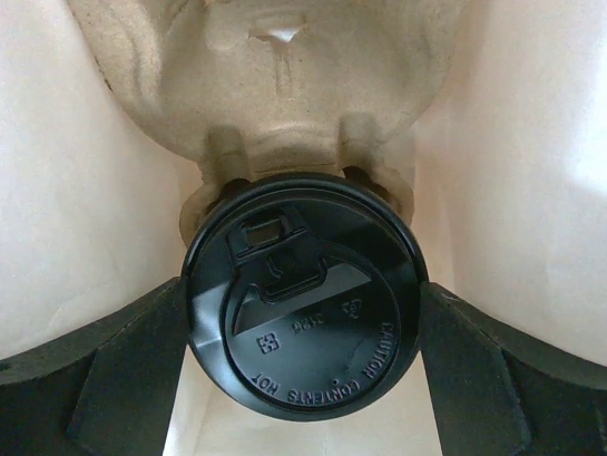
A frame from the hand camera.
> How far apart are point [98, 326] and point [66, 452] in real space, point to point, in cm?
The distance is about 3.3 cm.
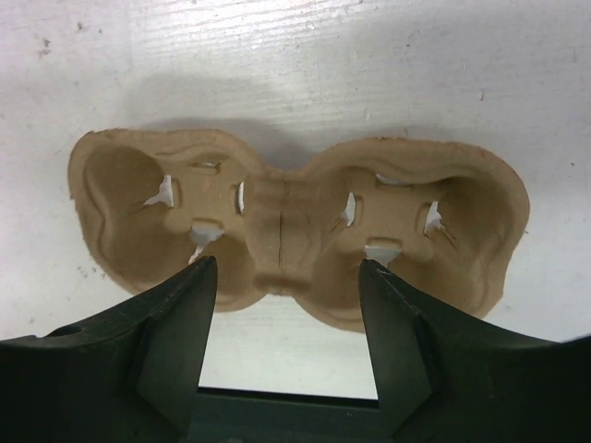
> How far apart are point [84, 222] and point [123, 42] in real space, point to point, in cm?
The distance is about 9.6 cm.
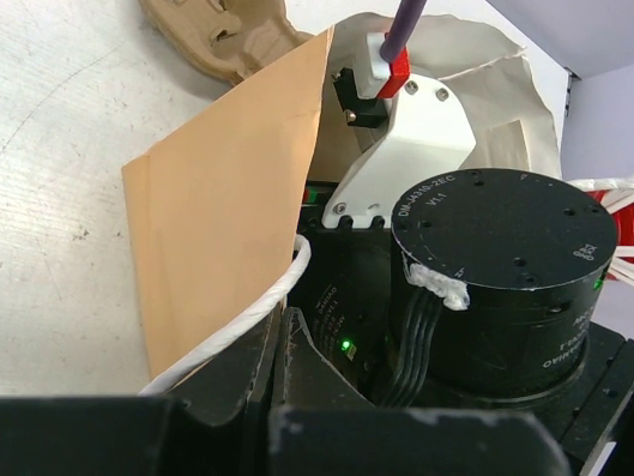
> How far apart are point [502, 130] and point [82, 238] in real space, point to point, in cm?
The distance is about 29.1 cm.
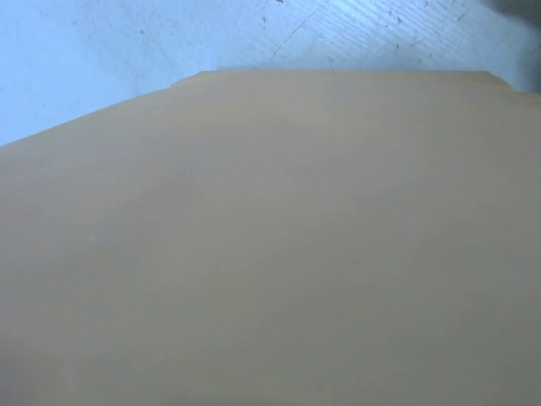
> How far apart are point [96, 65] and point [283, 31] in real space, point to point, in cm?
The distance is about 18.8 cm.
